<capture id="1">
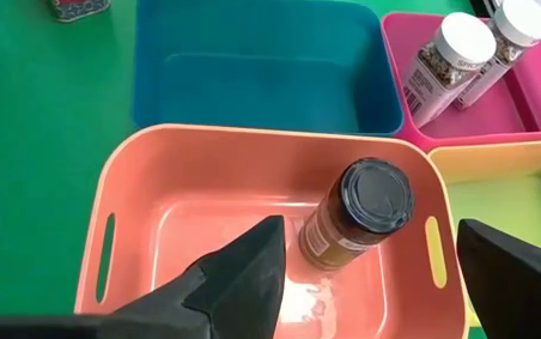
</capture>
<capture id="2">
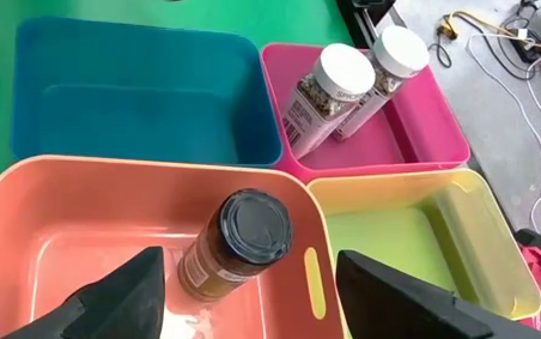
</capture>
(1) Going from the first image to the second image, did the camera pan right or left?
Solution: right
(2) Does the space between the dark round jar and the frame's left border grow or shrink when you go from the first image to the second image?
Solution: shrink
